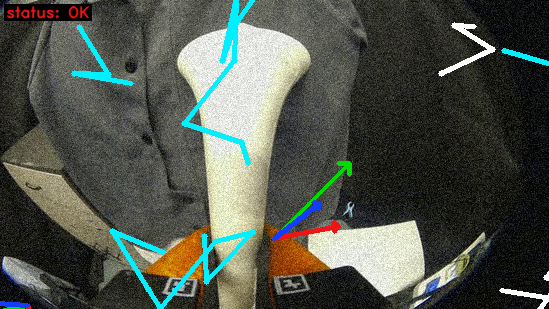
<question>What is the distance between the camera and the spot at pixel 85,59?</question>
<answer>Approx. 129 millimetres</answer>
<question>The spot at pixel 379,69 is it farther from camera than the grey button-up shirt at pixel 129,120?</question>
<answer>Yes</answer>
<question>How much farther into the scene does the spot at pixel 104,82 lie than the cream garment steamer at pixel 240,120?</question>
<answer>Approx. 48 millimetres</answer>
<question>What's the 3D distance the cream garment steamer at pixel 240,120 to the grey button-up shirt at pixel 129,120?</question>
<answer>Approx. 173 millimetres</answer>
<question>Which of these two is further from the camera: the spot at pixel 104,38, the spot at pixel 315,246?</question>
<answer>The spot at pixel 315,246</answer>
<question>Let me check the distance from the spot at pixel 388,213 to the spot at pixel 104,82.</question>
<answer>Approx. 1536 millimetres</answer>
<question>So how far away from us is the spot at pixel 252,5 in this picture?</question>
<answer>Approx. 136 millimetres</answer>
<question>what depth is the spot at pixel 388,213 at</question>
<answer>Approx. 1166 millimetres</answer>
